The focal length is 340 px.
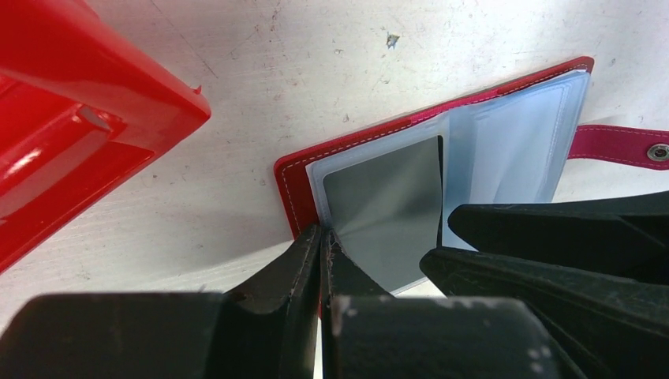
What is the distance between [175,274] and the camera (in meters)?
0.14

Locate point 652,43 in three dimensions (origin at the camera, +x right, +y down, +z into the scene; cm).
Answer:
(16.5, -7.8, 17.4)

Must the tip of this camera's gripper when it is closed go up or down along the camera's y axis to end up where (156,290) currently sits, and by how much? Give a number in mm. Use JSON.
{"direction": "down", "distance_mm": 22}

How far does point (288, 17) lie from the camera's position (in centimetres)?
10.2

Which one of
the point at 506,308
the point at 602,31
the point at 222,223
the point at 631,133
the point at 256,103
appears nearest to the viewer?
the point at 506,308

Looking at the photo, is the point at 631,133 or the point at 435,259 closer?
the point at 435,259

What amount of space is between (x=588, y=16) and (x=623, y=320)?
0.13 metres

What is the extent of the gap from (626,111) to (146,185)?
255 millimetres

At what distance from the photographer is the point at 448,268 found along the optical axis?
129 mm

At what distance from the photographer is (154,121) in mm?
63

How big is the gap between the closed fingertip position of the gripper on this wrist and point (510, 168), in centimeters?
10.2

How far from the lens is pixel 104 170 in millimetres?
72

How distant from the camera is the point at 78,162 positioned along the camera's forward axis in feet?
0.22

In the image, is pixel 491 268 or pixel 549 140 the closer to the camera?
pixel 491 268

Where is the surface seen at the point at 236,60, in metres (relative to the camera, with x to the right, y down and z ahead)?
(-0.029, -0.040, 0.103)

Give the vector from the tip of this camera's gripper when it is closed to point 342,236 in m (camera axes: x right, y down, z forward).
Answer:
(0.010, 0.002, 0.004)

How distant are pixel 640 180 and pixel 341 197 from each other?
0.26 metres

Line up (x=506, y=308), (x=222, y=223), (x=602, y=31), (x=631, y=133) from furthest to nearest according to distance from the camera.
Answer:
(x=631, y=133), (x=602, y=31), (x=222, y=223), (x=506, y=308)

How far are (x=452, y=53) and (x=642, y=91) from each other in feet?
0.48

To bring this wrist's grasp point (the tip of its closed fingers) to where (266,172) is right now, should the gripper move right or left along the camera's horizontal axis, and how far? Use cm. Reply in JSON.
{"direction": "left", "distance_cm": 2.0}

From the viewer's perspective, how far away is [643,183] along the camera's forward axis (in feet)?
0.86

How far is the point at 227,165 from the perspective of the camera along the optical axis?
121 mm

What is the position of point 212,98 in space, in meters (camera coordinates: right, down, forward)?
(-0.038, -0.030, 0.106)

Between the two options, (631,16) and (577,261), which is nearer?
(577,261)

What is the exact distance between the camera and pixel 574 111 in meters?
0.17

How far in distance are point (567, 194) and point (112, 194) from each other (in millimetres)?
256

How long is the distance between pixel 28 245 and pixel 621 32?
0.24 meters
